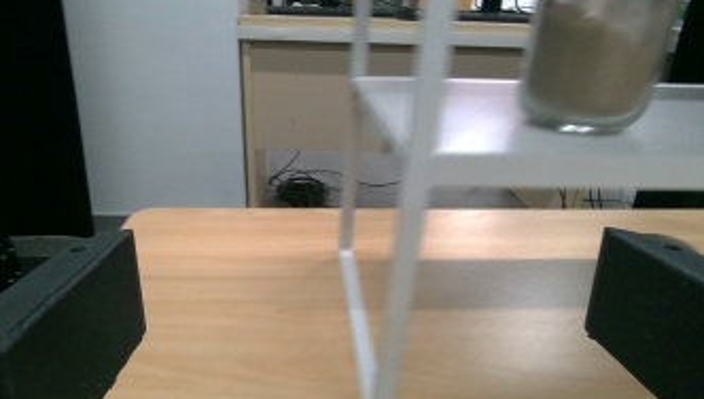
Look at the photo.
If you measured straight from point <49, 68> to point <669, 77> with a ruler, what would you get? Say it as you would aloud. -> One hundred sixty centimetres.
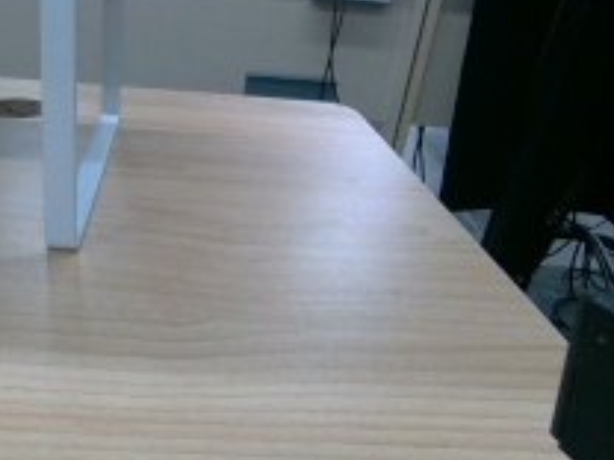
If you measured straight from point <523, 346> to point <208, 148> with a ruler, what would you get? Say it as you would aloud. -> Twenty-seven centimetres.
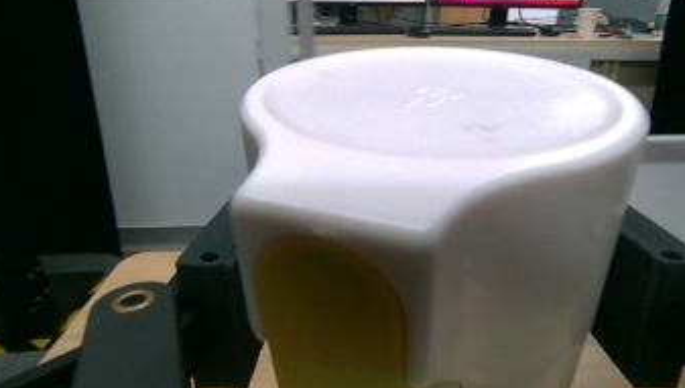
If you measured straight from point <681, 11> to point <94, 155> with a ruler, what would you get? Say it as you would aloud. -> One hundred sixty-two centimetres.
